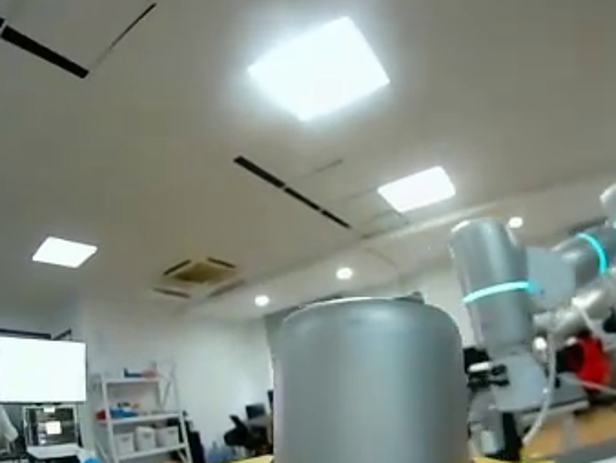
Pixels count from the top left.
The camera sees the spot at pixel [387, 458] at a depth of 0.2 feet.
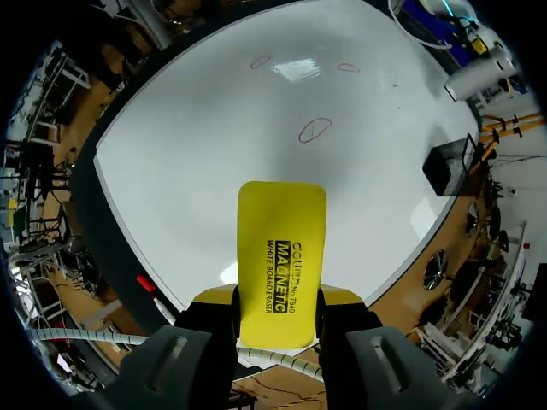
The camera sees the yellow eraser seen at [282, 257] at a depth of 0.3 feet.
